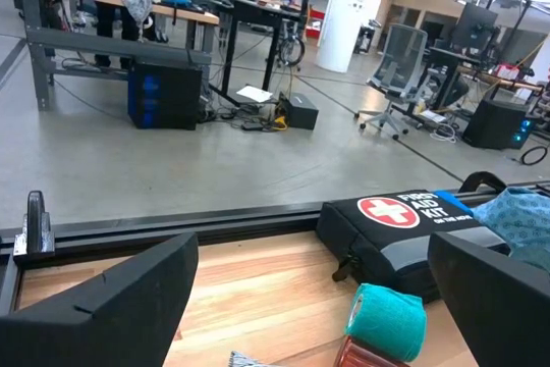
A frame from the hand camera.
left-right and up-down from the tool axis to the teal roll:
66 millimetres right, 130 millimetres down.
